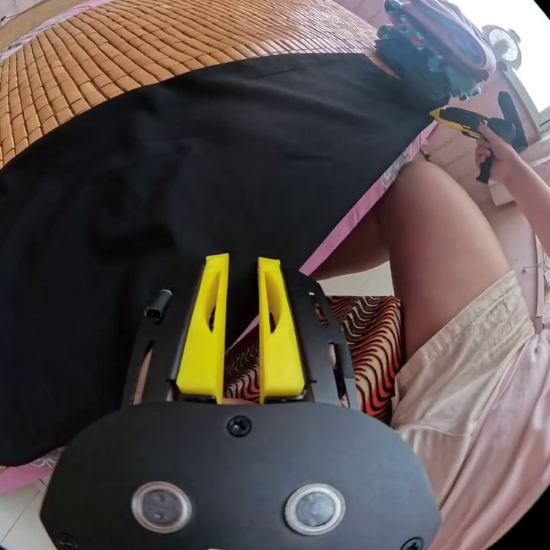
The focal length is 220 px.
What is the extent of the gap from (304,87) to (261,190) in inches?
8.80

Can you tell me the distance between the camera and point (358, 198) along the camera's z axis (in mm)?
269

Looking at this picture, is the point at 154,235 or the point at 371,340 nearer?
the point at 154,235

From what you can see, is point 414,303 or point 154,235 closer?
point 154,235

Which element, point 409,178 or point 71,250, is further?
point 409,178

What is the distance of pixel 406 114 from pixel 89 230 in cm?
62.6

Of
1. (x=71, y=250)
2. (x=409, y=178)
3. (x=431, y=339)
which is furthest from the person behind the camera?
(x=409, y=178)

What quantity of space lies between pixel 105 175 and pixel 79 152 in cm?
5.6

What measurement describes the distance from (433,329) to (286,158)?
0.955ft

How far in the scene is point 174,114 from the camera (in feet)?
0.635

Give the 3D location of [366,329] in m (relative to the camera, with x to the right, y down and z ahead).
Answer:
(0.125, 0.076, 0.281)

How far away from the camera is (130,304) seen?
16.5cm

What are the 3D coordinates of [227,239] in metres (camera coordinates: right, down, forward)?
(-0.045, -0.034, 0.200)

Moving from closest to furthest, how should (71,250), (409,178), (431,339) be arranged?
(71,250) → (431,339) → (409,178)

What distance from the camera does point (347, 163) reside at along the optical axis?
26.9 cm

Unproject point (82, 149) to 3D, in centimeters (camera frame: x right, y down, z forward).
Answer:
(-21.7, -14.1, 15.5)

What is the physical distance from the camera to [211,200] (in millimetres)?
200

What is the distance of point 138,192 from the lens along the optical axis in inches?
6.94

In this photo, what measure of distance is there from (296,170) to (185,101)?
0.548 feet

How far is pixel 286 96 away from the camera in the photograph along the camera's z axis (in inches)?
9.77

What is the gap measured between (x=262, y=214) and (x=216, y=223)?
0.158 feet

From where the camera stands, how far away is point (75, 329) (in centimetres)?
14.5

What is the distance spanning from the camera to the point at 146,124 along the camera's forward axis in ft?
0.594
